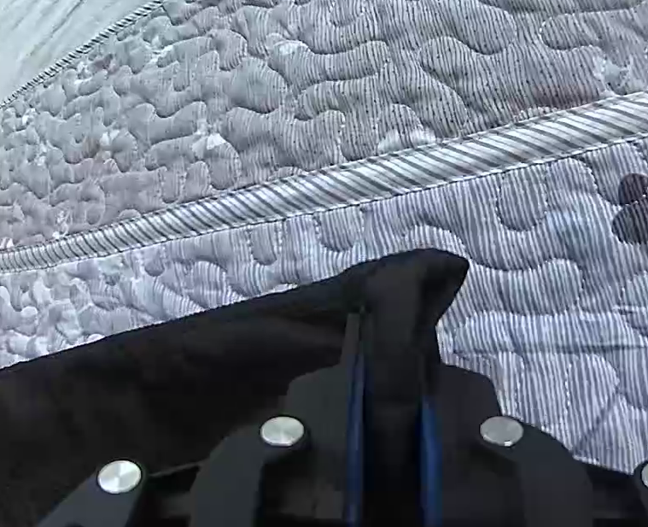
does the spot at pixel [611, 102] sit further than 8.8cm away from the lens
yes

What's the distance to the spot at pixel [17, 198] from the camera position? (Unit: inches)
Close to 13.1in.

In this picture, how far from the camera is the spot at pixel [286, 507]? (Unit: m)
Roughly 0.074m.

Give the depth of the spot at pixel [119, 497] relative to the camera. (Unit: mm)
That's 73mm.

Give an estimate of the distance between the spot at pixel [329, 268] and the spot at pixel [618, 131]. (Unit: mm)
Somewhere around 110mm.

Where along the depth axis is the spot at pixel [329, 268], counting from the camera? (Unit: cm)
The camera is 18.8cm from the spot at pixel [329, 268].

